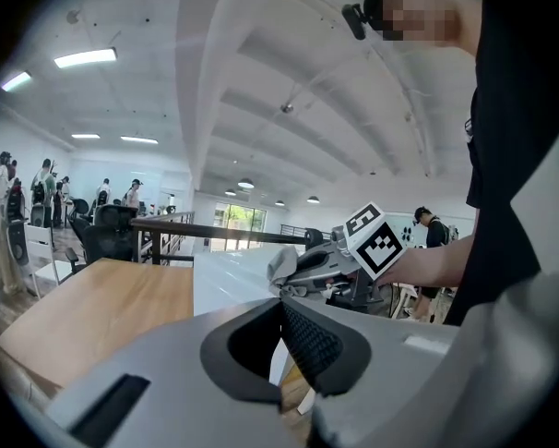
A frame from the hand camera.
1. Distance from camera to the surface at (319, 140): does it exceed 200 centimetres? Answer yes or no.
yes
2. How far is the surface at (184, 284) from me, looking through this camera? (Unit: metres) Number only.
0.604
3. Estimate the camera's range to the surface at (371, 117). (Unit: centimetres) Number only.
228.1
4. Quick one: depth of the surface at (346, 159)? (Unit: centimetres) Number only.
426.7
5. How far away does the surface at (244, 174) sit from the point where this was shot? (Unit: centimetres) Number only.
591.4
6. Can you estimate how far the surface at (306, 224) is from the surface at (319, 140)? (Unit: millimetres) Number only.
3544
